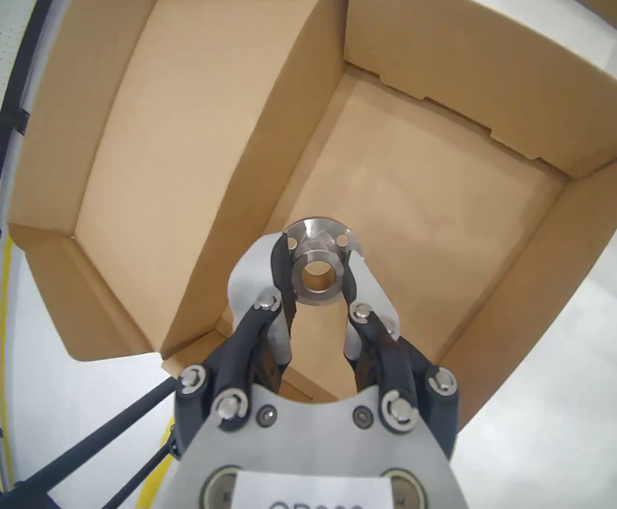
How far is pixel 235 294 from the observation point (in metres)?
0.101

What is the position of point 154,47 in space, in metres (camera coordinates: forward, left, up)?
(0.191, 0.138, 0.187)

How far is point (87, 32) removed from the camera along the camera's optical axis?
0.630 feet

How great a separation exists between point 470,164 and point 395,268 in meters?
0.103

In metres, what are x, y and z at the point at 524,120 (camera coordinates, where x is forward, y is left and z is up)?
(0.154, -0.158, 0.099)

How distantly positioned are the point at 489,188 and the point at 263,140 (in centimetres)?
18.0

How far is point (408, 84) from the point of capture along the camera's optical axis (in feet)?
0.577

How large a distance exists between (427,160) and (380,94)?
2.71 inches

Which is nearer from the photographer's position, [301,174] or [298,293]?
[298,293]

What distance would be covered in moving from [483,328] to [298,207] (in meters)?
0.182

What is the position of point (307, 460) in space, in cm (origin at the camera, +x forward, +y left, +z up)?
(5.2, 0.0, -4.8)

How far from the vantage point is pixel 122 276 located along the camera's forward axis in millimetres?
204

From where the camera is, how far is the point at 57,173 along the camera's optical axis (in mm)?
229

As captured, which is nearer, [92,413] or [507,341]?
[507,341]

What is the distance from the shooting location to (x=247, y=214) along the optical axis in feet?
0.627

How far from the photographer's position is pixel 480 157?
17.7 cm

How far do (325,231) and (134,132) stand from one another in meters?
0.207

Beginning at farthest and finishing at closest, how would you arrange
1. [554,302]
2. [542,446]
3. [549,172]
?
[542,446] > [549,172] > [554,302]

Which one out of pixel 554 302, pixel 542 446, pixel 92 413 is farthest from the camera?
pixel 92 413

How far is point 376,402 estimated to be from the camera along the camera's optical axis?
0.206 ft

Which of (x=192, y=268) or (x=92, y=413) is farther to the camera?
(x=92, y=413)

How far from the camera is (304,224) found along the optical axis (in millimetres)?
134

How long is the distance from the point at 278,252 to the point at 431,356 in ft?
0.575
